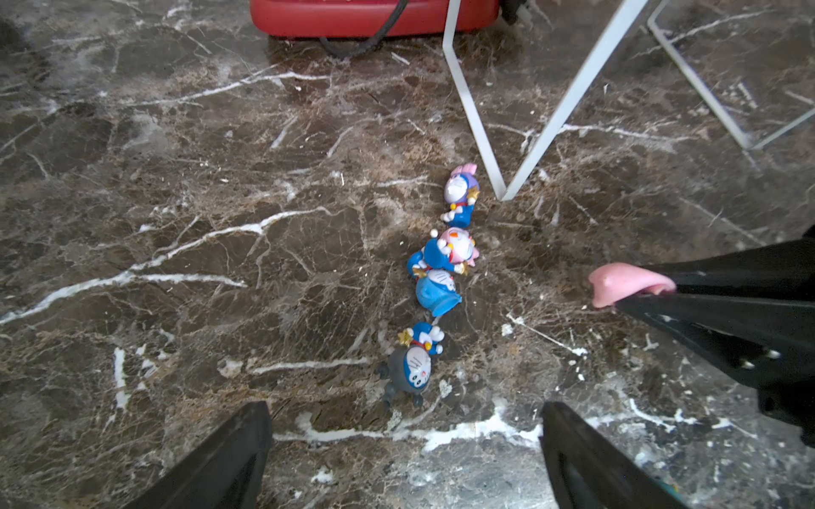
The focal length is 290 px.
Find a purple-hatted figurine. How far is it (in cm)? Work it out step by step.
Location: (462, 189)
Edges: (443, 193), (477, 197)
Size in pixels = √((477 - 443)² + (197 - 193)²) = 34 px
True size ≈ 2.9 cm
Distance from the camera = focal length × true size / size in pixels = 290 × 2.9 / 34 = 24.7 cm
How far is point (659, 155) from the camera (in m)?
0.293
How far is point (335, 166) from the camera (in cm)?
26.6
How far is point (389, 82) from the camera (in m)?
0.310
